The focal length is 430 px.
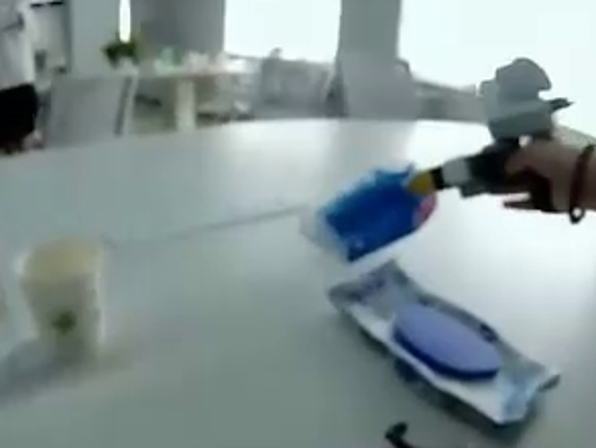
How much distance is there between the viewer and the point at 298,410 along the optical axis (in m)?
0.281

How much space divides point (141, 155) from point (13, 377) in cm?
64.8

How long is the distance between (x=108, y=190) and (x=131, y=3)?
20.142ft

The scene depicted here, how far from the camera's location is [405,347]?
34.6cm

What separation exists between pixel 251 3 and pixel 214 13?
0.651 meters

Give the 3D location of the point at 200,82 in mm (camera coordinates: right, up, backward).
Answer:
(-782, 1218, -3472)

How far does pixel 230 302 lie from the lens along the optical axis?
1.303 feet

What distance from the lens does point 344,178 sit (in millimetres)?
804

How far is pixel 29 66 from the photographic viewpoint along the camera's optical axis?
215.0 centimetres

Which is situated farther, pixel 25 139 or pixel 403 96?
pixel 25 139

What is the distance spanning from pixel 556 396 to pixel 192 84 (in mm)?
3664

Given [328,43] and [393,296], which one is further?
[328,43]

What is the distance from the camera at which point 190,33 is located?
4869mm

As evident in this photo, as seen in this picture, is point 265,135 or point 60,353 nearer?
point 60,353

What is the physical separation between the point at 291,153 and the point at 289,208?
0.339 m

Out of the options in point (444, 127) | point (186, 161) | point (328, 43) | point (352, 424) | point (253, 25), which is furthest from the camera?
point (253, 25)

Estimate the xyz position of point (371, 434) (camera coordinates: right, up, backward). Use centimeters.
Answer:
(5.4, -14.0, -26.7)

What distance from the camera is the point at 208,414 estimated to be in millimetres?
267

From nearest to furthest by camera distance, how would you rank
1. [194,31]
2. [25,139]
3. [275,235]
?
[275,235]
[25,139]
[194,31]

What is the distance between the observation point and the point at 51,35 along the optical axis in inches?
184.16

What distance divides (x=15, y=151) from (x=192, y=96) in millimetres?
1688

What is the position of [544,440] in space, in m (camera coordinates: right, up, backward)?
(0.201, -0.155, -0.267)

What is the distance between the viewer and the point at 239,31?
4225mm
